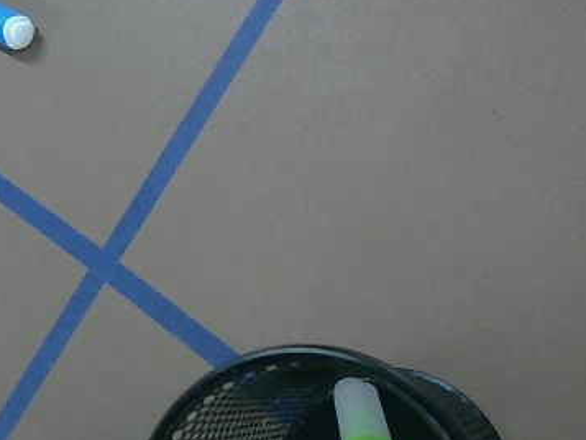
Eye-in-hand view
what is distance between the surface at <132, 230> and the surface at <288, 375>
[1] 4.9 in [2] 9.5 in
1
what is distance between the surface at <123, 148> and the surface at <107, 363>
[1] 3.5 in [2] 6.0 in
1
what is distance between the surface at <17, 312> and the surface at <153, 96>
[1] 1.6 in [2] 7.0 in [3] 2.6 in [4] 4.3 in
4
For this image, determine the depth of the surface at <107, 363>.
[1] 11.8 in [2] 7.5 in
1
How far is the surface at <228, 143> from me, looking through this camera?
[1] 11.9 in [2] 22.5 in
1
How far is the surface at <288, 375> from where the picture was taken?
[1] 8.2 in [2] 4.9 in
1
